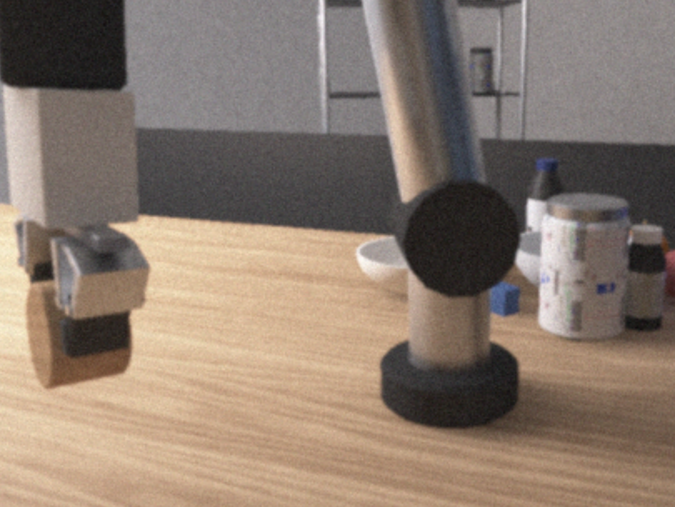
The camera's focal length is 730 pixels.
Between the bottle at (645, 279) and the jar at (584, 267), the distance is 8 cm.
The range from the camera to the jar at (584, 267) is 67 cm.
Straight-line distance, the surface at (669, 321) to the surface at (654, 269): 8 cm.
